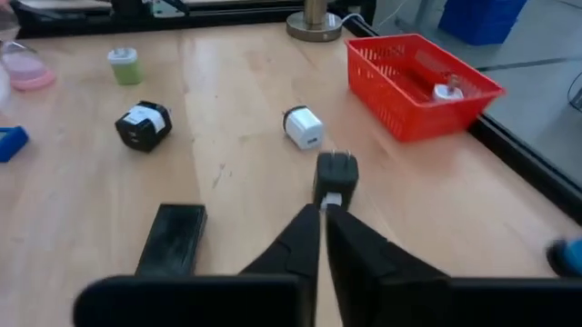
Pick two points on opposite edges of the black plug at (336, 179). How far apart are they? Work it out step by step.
True span: about 3.2 cm
Edges: (315, 177), (357, 181)
Apparent span = sqrt((357 - 315)^2 + (181 - 177)^2) = 42 px
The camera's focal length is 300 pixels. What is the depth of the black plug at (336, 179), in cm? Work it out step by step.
Depth = focal length * true span / apparent span = 300 * 3.2 / 42 = 22.9 cm
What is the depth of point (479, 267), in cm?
21.7
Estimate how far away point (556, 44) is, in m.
2.714
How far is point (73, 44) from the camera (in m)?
0.437
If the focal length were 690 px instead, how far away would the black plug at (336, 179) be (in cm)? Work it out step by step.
Depth = focal length * true span / apparent span = 690 * 3.2 / 42 = 52.6 cm
